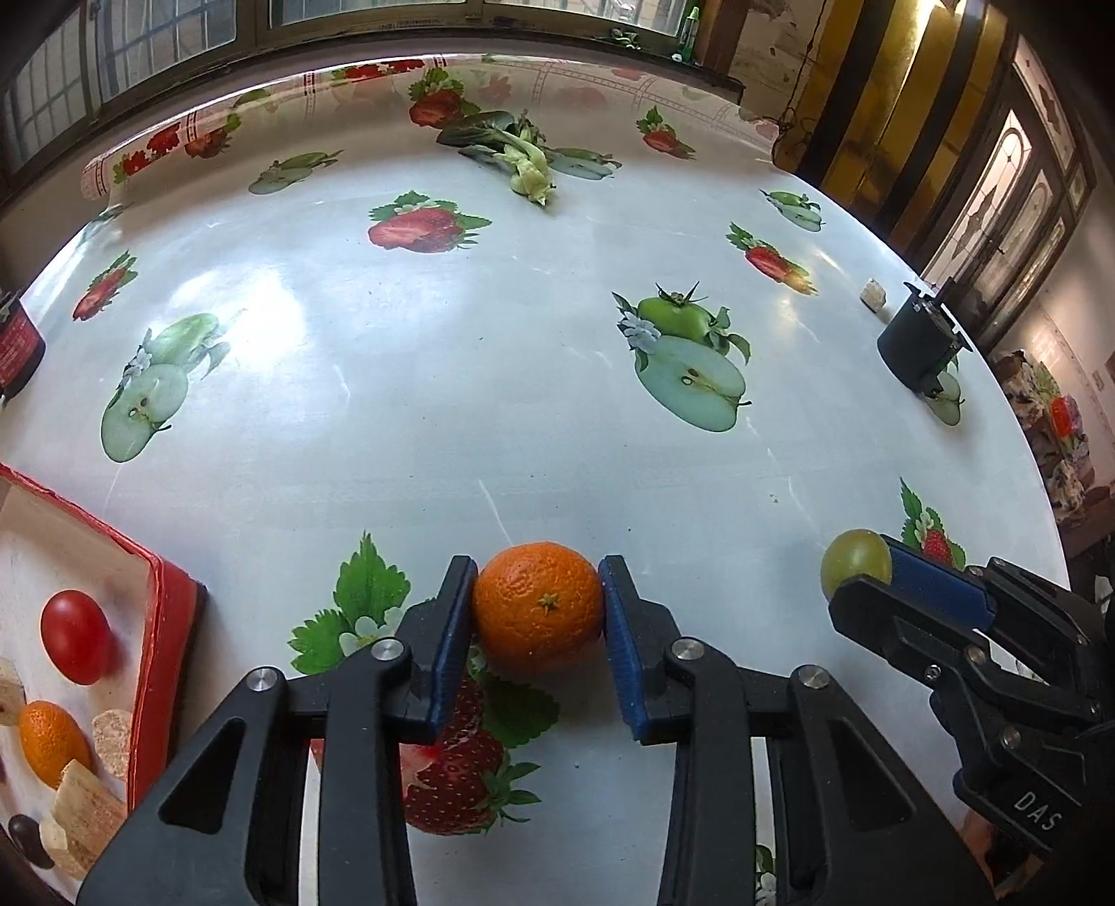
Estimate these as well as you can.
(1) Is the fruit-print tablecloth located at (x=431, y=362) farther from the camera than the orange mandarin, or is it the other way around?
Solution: The fruit-print tablecloth.
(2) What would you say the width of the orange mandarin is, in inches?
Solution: Approximately 1.3 inches.
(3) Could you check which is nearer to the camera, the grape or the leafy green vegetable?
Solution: The grape.
